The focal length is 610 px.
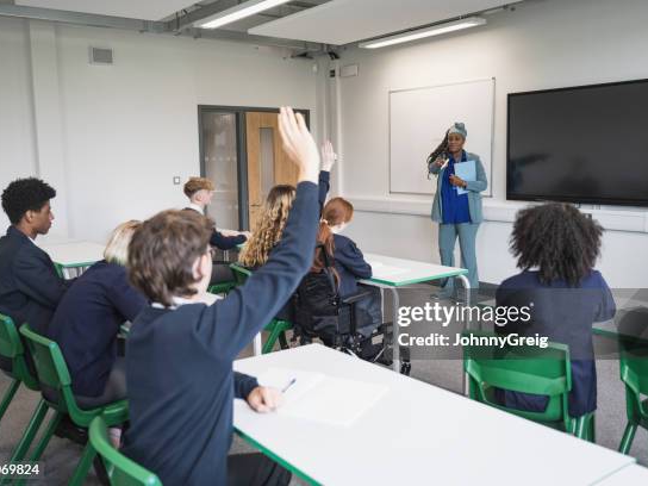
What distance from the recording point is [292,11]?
7.01 m

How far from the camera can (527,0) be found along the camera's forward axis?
5.68 metres

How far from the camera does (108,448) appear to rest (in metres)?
1.34

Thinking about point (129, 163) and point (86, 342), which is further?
point (129, 163)

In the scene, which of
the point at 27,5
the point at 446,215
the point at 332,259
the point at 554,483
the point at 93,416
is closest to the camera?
the point at 554,483

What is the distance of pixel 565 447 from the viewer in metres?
1.51

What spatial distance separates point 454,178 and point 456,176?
0.09 ft

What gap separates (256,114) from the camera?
773 centimetres

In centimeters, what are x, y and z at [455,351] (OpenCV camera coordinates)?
(101, 83, 469)

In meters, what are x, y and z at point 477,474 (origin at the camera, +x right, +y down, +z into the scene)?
(0.35, 0.52, 1.39)

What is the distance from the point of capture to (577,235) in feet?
7.80

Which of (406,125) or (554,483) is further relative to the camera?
(406,125)

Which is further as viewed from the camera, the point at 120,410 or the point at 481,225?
the point at 481,225

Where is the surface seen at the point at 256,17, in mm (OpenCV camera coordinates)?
(-810, -2714, 7352)

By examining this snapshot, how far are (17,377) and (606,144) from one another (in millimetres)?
4829

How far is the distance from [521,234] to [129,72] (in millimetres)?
5418

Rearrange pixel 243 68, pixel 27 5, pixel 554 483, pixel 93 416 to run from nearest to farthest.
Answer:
pixel 554 483 < pixel 93 416 < pixel 27 5 < pixel 243 68

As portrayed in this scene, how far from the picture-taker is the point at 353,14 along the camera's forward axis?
5.50 meters

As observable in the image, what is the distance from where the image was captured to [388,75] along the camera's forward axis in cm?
730

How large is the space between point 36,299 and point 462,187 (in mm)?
4238

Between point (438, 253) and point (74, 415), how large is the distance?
5.06 meters

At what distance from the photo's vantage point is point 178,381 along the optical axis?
4.66 feet

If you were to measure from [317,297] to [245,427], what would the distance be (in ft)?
6.06
